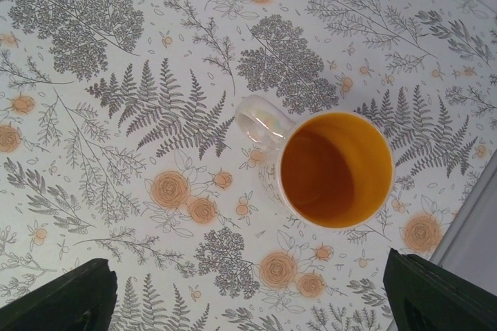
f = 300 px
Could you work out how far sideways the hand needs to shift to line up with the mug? right 7.2 cm
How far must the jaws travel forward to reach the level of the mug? approx. 21.6 cm
